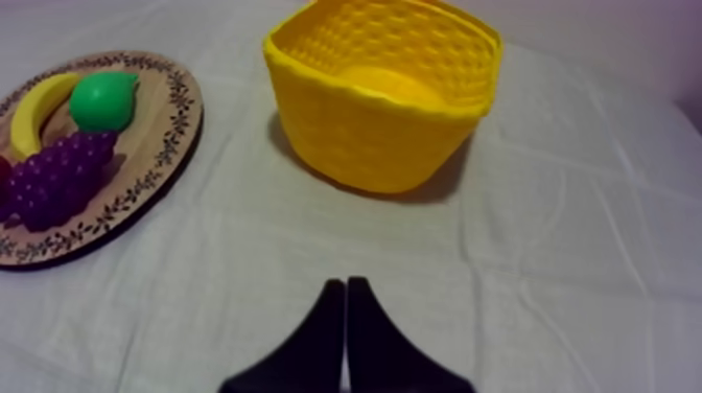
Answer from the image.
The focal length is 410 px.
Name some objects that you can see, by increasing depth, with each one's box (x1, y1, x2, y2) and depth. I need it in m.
purple grape bunch: [0, 132, 118, 231], 0.248 m
yellow basket: [264, 0, 501, 193], 0.254 m
green toy fruit: [69, 72, 138, 132], 0.312 m
yellow banana: [10, 73, 80, 161], 0.326 m
round wooden plate: [0, 51, 203, 269], 0.341 m

